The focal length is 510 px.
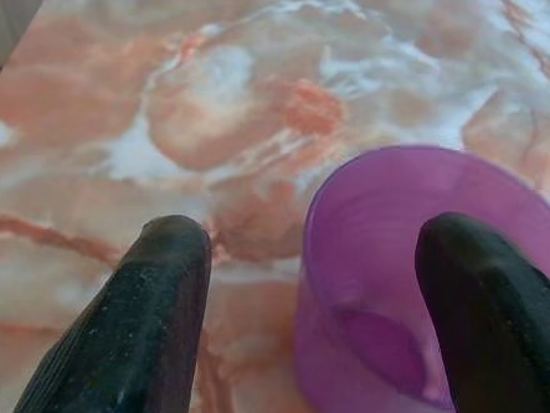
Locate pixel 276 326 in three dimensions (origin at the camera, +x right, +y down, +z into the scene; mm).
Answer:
(0, 46, 193)

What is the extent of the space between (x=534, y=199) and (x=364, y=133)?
13.3 cm

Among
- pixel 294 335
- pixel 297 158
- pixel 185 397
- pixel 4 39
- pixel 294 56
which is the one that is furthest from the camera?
pixel 4 39

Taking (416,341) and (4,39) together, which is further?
(4,39)

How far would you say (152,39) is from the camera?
11.53 inches

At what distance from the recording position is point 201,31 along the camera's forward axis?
30.2cm

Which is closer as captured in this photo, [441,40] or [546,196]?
[546,196]

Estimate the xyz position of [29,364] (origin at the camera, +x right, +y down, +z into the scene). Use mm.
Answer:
(-86, 55, 175)

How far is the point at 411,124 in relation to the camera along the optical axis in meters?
0.272

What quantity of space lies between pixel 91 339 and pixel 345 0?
1.077 feet

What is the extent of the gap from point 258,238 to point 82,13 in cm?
18.8

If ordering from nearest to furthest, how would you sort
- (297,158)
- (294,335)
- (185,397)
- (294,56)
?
(185,397)
(294,335)
(297,158)
(294,56)

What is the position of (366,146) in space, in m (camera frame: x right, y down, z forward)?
(0.047, -0.031, 0.258)

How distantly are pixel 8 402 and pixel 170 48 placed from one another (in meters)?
0.200

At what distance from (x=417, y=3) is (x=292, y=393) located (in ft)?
0.945

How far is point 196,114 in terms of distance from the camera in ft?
0.850

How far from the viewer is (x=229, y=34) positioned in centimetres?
30.3

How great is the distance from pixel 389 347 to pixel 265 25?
21.2 centimetres

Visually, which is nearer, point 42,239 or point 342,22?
point 42,239

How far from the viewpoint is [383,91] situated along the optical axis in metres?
0.287

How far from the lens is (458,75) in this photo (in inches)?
12.00

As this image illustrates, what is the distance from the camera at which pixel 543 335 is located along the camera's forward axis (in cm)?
6.3

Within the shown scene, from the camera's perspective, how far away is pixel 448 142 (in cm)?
26.7
